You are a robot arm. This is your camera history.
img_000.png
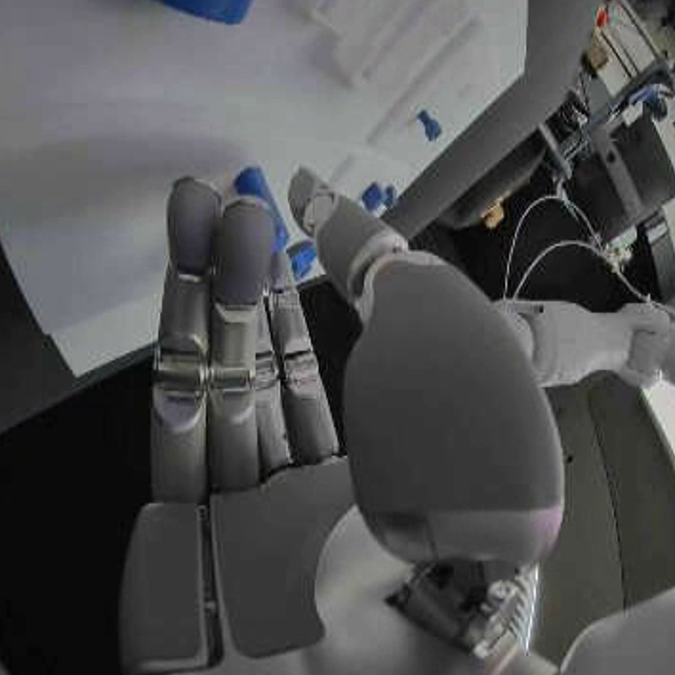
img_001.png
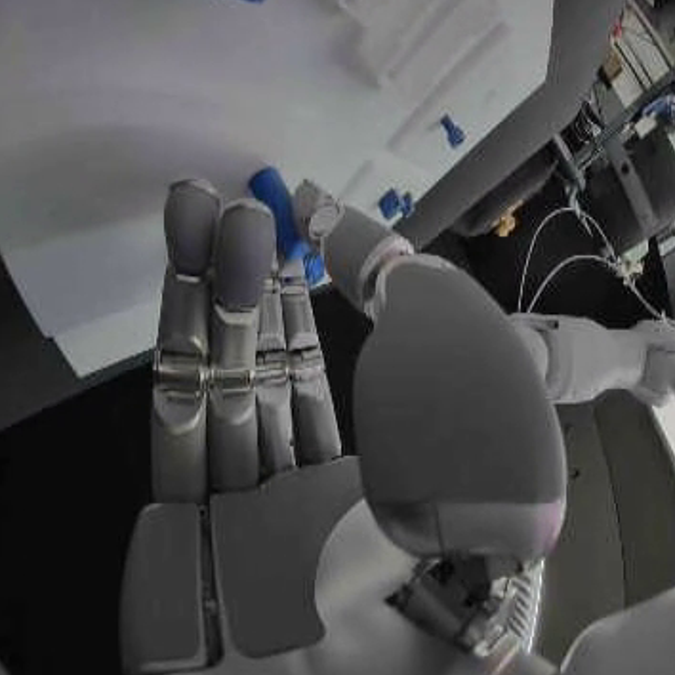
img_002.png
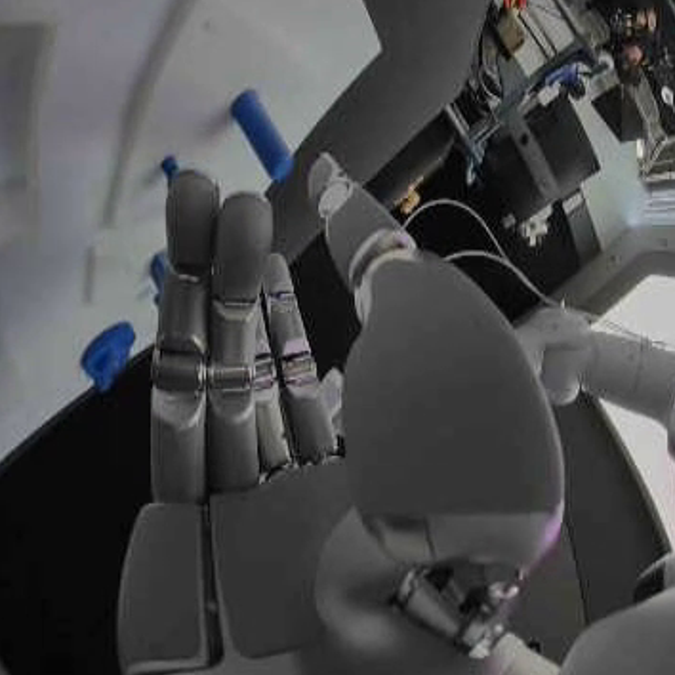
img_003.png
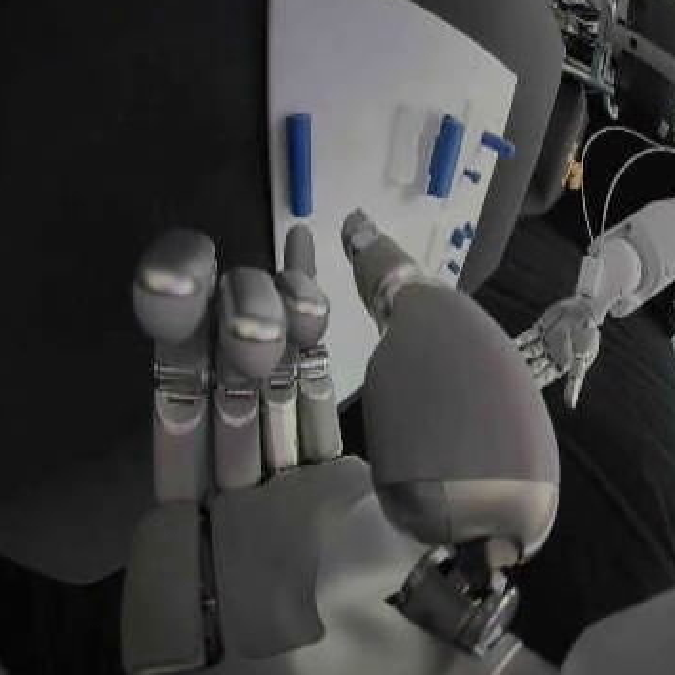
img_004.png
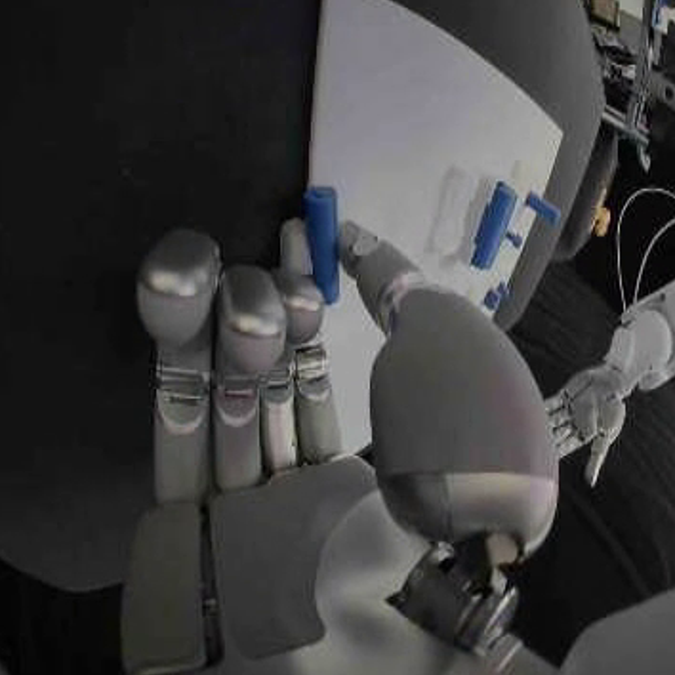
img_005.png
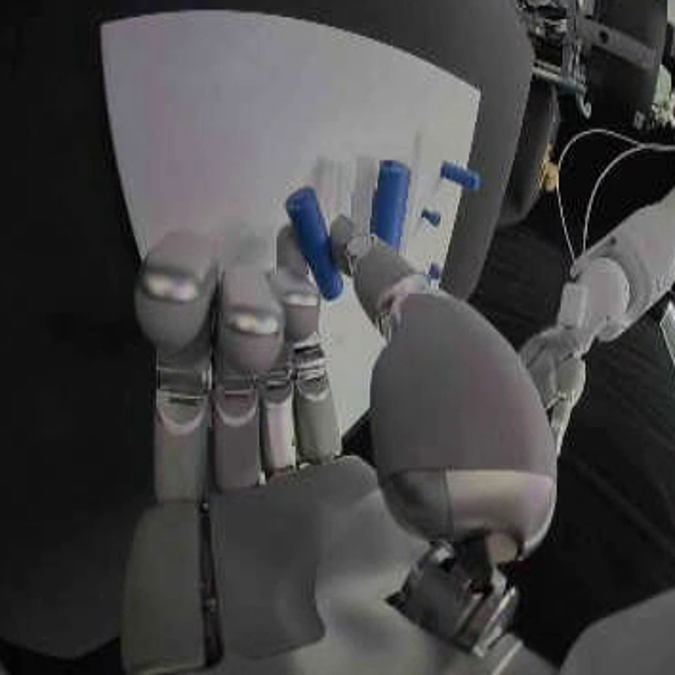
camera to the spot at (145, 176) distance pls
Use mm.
83 millimetres

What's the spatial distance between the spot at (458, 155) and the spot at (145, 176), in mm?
320 millimetres

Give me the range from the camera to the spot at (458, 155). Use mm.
262 millimetres

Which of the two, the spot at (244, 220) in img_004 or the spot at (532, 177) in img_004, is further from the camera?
the spot at (532, 177) in img_004

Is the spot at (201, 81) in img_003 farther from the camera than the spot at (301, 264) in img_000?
no

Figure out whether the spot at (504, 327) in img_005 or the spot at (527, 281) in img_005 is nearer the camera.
the spot at (504, 327) in img_005

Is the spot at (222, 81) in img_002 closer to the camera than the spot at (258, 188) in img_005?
yes

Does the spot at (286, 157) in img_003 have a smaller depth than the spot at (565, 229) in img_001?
yes

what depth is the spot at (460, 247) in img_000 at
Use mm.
2671 millimetres

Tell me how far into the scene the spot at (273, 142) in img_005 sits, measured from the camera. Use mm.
118 millimetres

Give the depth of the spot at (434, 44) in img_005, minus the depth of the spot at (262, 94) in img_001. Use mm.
75 millimetres

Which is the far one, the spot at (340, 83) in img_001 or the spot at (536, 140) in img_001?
the spot at (536, 140) in img_001

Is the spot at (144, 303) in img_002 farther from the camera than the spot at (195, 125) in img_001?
yes

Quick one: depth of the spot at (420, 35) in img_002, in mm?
162 millimetres

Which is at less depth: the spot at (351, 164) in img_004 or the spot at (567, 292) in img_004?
the spot at (351, 164) in img_004

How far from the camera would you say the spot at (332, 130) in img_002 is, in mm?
231 millimetres

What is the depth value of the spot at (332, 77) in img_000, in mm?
105 millimetres

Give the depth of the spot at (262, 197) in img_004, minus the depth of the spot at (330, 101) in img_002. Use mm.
-70 millimetres

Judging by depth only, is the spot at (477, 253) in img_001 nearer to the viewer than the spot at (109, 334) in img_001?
no

